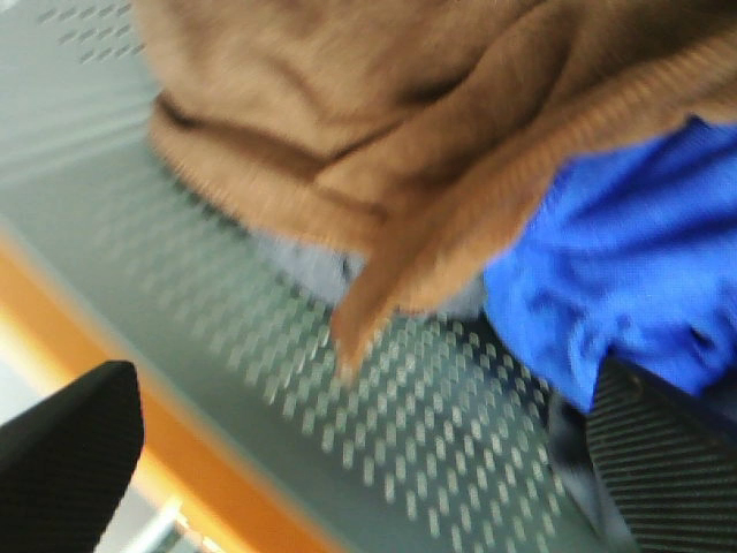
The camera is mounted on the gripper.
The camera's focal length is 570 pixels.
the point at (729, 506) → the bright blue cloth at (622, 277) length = 5.5 in.
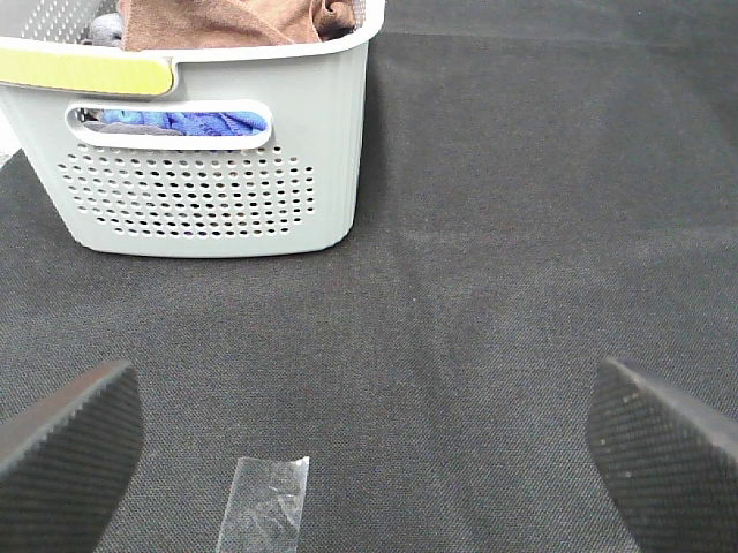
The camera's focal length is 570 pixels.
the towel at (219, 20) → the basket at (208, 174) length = 6.3 in.
